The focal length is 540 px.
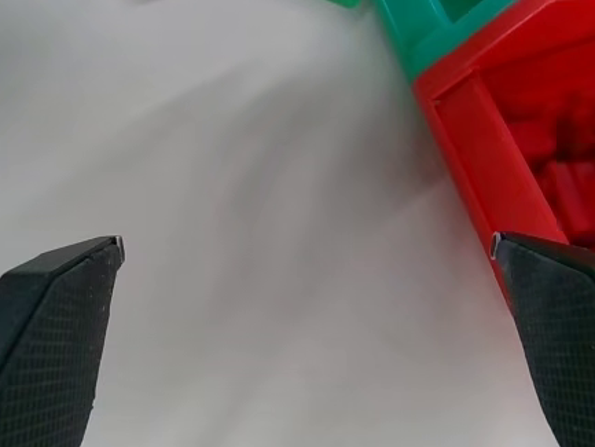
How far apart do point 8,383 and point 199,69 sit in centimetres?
23.4

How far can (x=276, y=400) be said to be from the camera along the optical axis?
7.84 inches

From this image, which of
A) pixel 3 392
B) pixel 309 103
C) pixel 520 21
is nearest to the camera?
pixel 3 392

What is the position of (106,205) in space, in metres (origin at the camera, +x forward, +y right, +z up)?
(0.231, -0.082, 0.008)

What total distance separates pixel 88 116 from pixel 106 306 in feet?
0.603

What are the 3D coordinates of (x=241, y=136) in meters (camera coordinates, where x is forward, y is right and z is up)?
(0.255, -0.027, 0.041)

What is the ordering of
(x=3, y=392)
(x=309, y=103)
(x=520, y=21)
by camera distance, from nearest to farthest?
(x=3, y=392), (x=520, y=21), (x=309, y=103)

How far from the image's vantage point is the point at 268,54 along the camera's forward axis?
28.2cm

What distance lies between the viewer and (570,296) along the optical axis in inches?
3.10

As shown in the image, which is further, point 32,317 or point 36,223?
point 36,223

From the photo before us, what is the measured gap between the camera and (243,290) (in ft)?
0.717

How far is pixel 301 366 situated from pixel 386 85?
15.1 centimetres

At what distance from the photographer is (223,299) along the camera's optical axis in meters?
0.216

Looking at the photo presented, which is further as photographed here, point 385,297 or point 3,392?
point 385,297

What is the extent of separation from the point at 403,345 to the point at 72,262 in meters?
0.158

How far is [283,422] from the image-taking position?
19.5 cm

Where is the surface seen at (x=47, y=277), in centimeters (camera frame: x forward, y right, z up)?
(7.4, -3.4, -0.7)

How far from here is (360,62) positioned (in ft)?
0.935

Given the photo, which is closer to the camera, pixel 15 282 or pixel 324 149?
pixel 15 282

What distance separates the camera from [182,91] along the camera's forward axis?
26.5cm

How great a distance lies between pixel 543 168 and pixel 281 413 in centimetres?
15.0

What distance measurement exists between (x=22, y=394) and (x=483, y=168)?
7.53 inches

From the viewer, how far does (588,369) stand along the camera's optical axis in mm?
75
